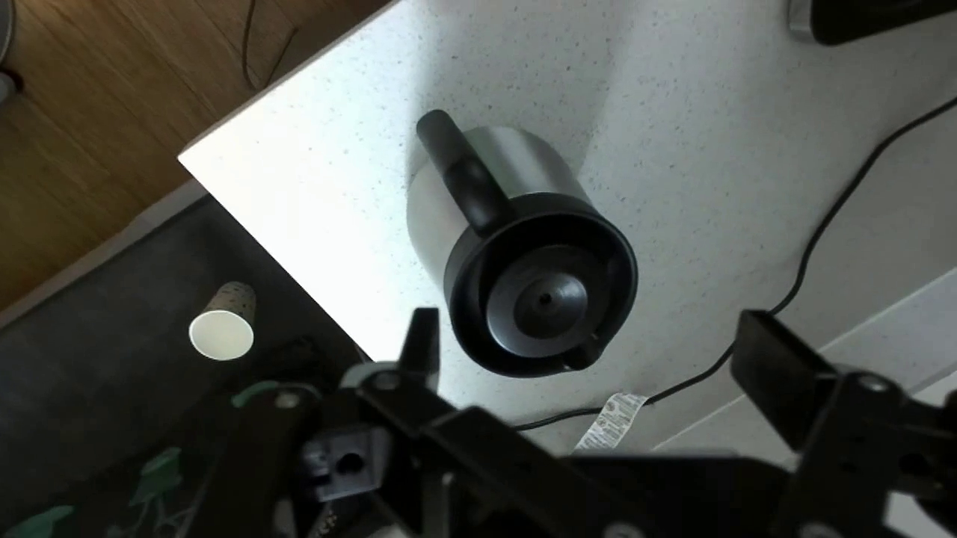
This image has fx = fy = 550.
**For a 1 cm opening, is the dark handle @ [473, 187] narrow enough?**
no

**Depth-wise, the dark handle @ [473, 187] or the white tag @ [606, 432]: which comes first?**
dark handle

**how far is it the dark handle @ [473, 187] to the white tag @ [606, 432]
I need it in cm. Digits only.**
42.6

